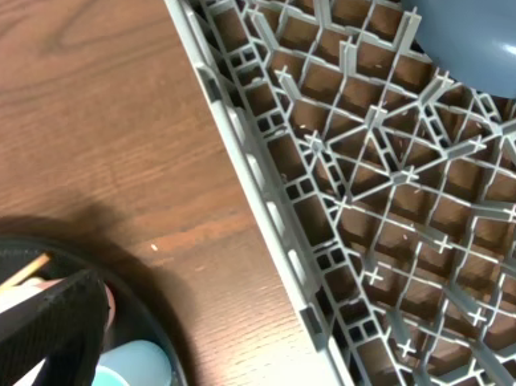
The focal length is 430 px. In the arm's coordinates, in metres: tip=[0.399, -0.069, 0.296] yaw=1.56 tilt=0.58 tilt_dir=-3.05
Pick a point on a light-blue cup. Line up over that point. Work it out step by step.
Light-blue cup: at (134, 365)
Where the gripper would land: (341, 231)
Error right in the image ≈ -0.160 m
Error up in the image ≈ -0.100 m
Image right, in the arm's axes = (cos(yaw), sin(yaw)) = (cos(1.56), sin(1.56)) = (0.011, 1.000)
Image up, in the arm's axes = (-sin(yaw), cos(yaw)) = (-1.000, 0.011)
Move = error right × image right + error up × image up = -0.160 × (0.011, 1.000) + (-0.100) × (-1.000, 0.011) = (0.098, -0.161) m
Target = tip + move = (0.399, -0.069) + (0.098, -0.161) = (0.497, -0.230) m
Distance to move = √(0.098² + (-0.161)²) = 0.188 m
Lined up before the move (within 0.02 m)? 0.188 ≥ 0.02, so no
